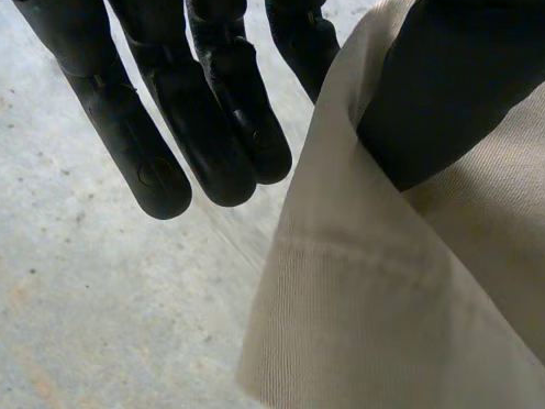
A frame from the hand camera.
The 3D distance between the point at 0,235 and the point at 269,199 comes to 43 cm.
The distance from the camera to the point at 0,235 comes out to 68 cm.
The distance separating the point at 13,124 and the point at 80,372 is roughly 44 cm.
Of the point at 269,199 and the point at 80,372, the more remote from the camera is the point at 269,199.
As for the point at 121,387 and the point at 13,124, the farther away is the point at 13,124.
The point at 225,361 is at a depth of 64 cm.
